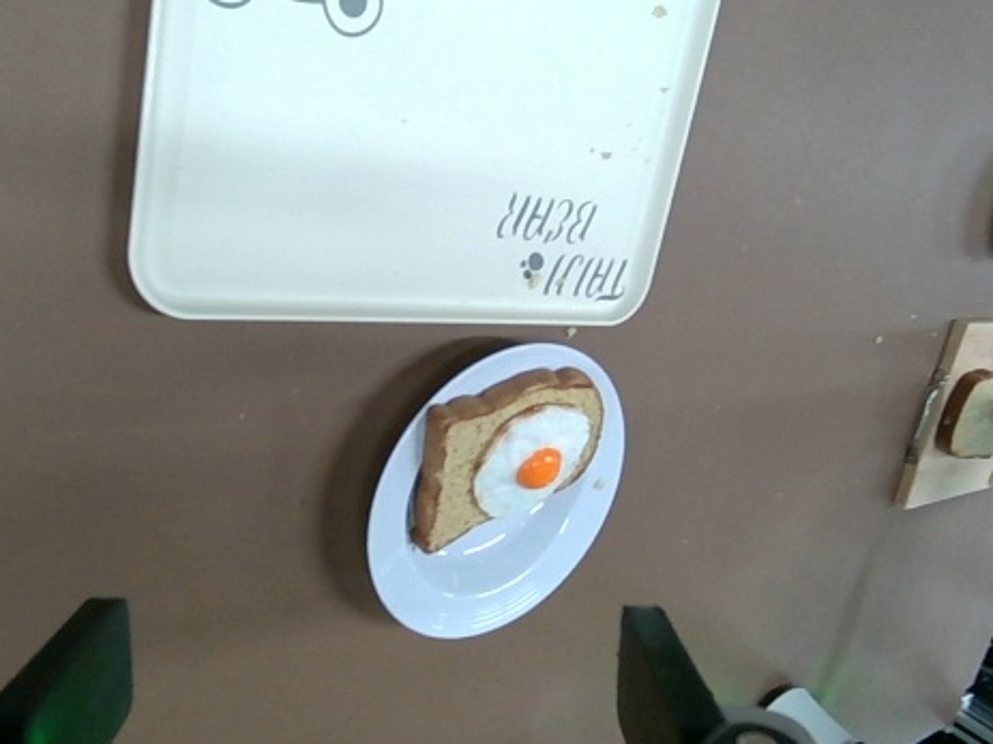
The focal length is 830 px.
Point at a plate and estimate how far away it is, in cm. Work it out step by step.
Pixel: (462, 590)
Edge pixels: (408, 627), (582, 354)
Apparent span = √((582 − 408)² + (627 − 354)²) = 324 px
Physical span ≈ 21.7 cm
Distance from the camera = focal length × physical span ÷ apparent span = 830 × 21.7 ÷ 324 = 55.6 cm
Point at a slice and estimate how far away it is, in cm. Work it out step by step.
Pixel: (983, 397)
Edge pixels: (959, 457), (991, 371)
Apparent span = √((991 − 959)² + (457 − 371)²) = 92 px
Physical span ≈ 11.3 cm
Distance from the camera = focal length × physical span ÷ apparent span = 830 × 11.3 ÷ 92 = 101.9 cm
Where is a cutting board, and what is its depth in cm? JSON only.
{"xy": [934, 477], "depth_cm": 102.2}
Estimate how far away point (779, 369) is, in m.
0.77
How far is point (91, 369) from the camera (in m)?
0.42
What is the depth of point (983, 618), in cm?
133.5
